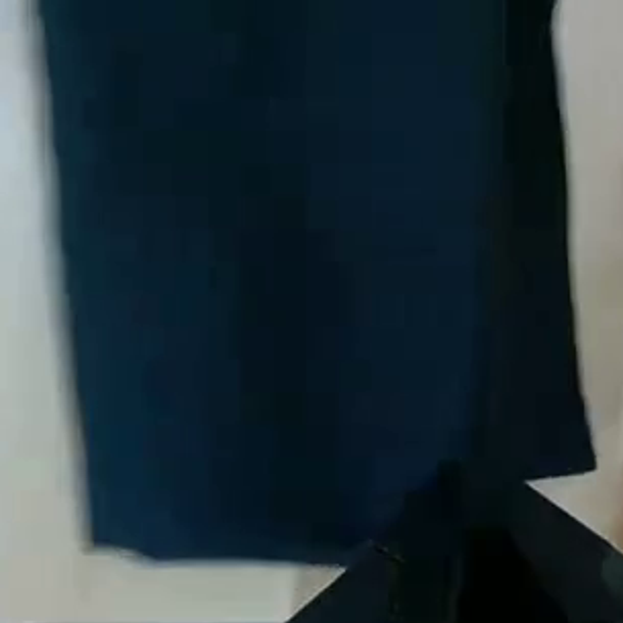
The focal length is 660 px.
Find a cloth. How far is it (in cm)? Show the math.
Location: (307, 141)
Endpoints: (63, 291), (564, 249)
Apparent size = √((564 − 63)² + (291 − 249)²) = 503 px
Real size ≈ 11.8 cm
Distance from the camera = focal length × real size ÷ apparent size = 660 × 11.8 ÷ 503 = 15.5 cm
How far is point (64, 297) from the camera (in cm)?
12.9
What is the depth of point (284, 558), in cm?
14.5
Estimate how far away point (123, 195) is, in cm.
13.1
